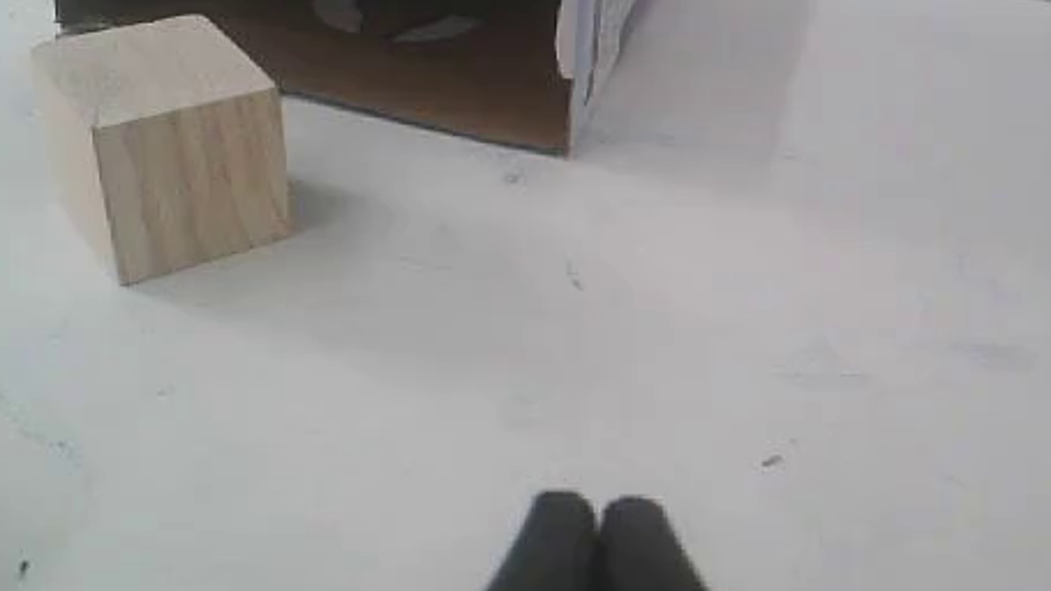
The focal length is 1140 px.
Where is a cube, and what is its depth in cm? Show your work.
Location: (162, 114)
Edge pixels: (141, 27), (198, 263)
Apparent span = sqrt((198 - 141)^2 + (263 - 27)^2) = 243 px
Real span ≈ 8.2 cm
Depth = focal length * real span / apparent span = 1140 * 8.2 / 243 = 38.5 cm
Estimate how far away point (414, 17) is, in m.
0.551
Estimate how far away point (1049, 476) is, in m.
0.357
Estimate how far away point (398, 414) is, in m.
0.345
